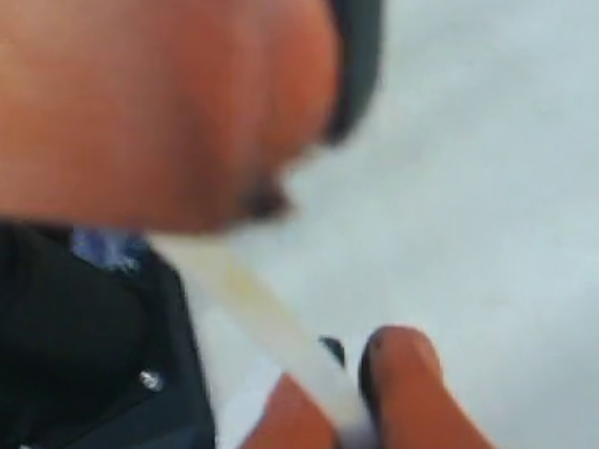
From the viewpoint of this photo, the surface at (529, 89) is 36.6 cm away.
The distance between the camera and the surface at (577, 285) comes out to 31.4 cm.
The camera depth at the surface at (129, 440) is 37.1 cm.
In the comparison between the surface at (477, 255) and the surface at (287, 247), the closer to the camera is the surface at (477, 255).
